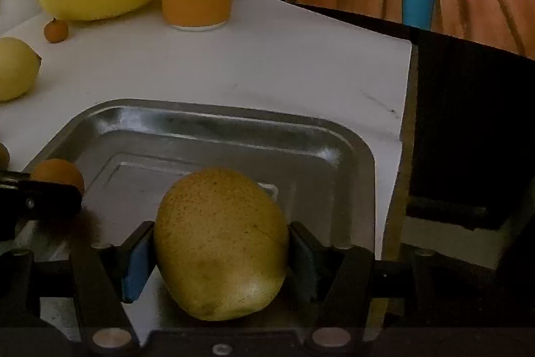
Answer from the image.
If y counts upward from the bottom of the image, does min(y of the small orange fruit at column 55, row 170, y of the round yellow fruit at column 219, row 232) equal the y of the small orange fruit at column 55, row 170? no
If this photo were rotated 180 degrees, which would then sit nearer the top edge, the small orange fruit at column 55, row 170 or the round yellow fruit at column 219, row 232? the round yellow fruit
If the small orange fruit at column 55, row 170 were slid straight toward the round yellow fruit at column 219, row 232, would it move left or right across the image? right
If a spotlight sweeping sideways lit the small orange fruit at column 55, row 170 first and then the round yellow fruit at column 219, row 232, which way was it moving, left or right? right
